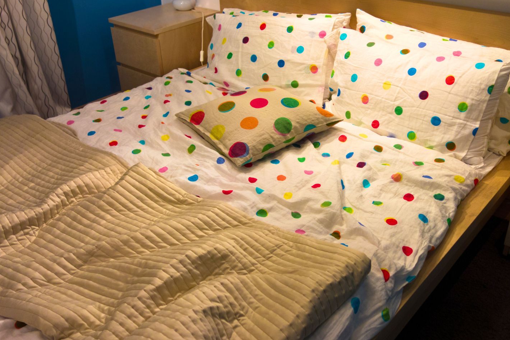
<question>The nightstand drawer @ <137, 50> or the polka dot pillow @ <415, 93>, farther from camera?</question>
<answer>the nightstand drawer</answer>
